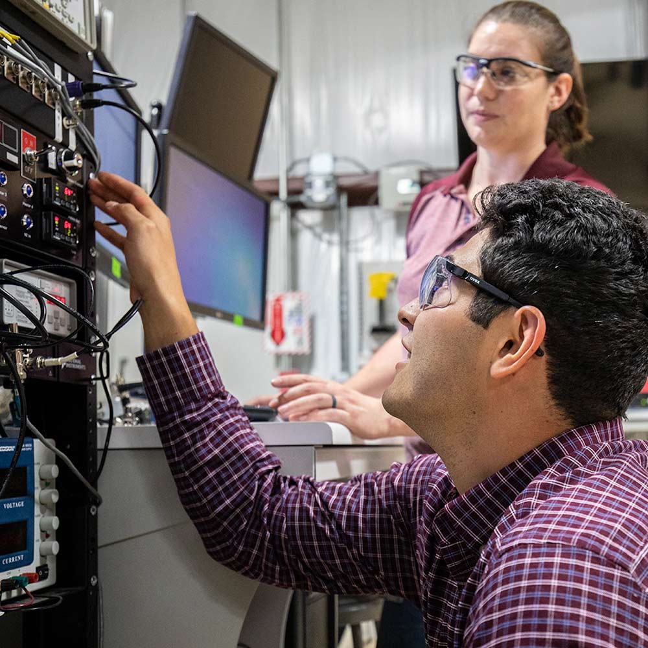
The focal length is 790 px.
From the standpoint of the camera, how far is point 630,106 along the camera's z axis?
309cm

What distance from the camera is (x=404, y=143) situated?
3461 millimetres

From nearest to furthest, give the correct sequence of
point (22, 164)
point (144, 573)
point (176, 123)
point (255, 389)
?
point (22, 164)
point (144, 573)
point (176, 123)
point (255, 389)

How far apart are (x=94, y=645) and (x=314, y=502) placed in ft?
1.22

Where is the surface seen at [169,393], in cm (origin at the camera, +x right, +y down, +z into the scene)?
(-22, 10, 113)

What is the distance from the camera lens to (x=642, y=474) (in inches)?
29.7

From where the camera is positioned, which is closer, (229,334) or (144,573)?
(144,573)

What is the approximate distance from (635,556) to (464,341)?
33 cm

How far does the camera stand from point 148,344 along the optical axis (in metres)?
1.16

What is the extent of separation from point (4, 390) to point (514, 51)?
1246 millimetres

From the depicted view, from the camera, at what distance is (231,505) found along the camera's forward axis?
110cm

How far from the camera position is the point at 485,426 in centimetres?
87

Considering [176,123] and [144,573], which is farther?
[176,123]

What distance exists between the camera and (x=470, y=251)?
940mm

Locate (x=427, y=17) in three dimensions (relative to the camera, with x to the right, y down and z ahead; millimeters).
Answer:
(452, -1342, 3443)

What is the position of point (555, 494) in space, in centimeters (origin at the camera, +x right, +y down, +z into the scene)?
(21, 15, 71)

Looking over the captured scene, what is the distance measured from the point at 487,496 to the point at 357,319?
256 cm

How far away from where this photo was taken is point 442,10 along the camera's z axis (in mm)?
3436

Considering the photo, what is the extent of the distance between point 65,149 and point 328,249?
2.42 m

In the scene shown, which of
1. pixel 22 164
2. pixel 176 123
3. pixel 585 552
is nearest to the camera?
pixel 585 552

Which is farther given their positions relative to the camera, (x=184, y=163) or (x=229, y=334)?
(x=229, y=334)

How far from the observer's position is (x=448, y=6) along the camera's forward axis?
343 cm

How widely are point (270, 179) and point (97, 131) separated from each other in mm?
2066
